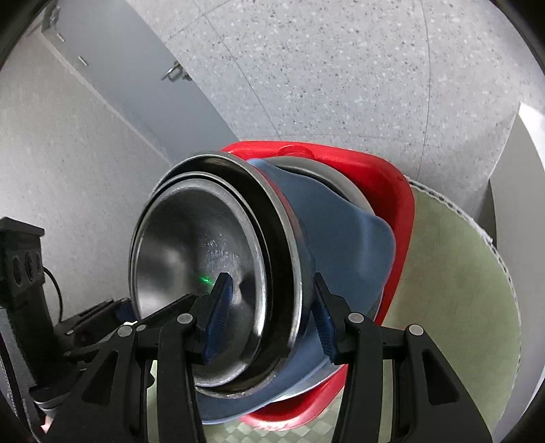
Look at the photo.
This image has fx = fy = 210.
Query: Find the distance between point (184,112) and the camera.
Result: ~105.0 centimeters.
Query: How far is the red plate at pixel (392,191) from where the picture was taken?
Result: ~12.6 centimeters.
